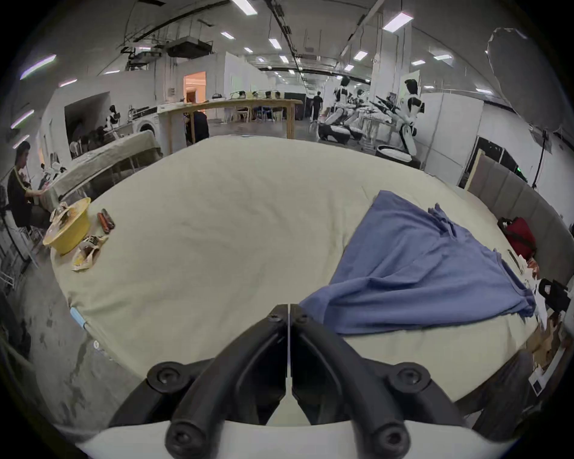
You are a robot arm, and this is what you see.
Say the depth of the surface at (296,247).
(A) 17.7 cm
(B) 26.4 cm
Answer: (B) 26.4 cm
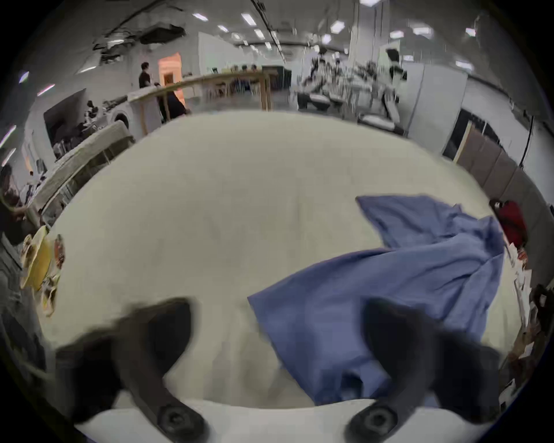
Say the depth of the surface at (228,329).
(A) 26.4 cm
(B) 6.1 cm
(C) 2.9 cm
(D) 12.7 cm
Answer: (D) 12.7 cm
